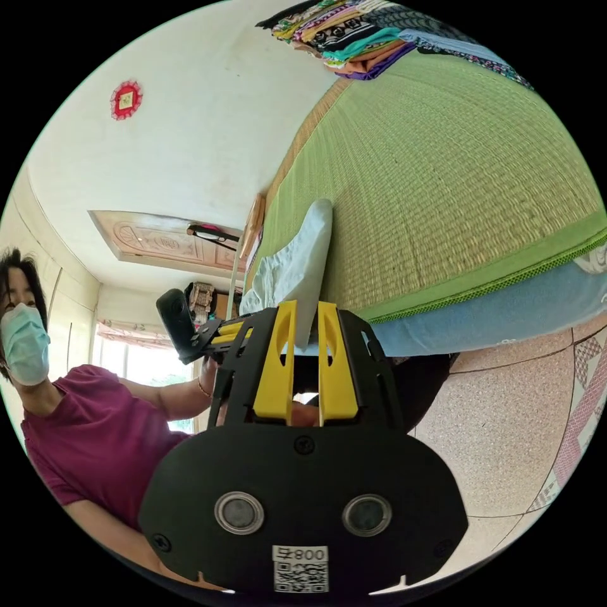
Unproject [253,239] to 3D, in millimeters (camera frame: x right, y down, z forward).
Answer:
(-352, -460, 1081)

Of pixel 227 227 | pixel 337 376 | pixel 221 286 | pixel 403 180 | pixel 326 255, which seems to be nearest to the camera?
pixel 337 376

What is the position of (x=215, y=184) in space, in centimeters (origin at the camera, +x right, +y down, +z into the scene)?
(-66.4, -91.2, 99.6)

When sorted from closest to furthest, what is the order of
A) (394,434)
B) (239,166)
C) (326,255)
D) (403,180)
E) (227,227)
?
(394,434) → (403,180) → (326,255) → (239,166) → (227,227)

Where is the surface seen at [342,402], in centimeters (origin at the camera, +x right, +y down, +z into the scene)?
(1.4, 3.6, 6.3)

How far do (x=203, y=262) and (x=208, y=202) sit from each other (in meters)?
1.186

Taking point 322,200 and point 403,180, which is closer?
point 403,180

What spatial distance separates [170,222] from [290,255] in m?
1.691

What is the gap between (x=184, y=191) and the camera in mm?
997

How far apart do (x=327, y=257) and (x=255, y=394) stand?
299 millimetres

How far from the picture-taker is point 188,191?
3.317ft

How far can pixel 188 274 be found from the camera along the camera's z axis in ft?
7.381

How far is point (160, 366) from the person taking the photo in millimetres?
2688

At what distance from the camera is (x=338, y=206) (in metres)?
0.318

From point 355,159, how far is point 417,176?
185 mm

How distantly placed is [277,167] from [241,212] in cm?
53.4

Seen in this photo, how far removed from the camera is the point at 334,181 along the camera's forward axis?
0.343 m

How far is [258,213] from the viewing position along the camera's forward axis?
103.5 centimetres

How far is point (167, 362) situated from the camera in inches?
108.43

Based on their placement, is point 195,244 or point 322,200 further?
point 195,244

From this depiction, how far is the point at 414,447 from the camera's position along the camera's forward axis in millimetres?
41

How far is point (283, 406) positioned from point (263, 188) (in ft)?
4.586
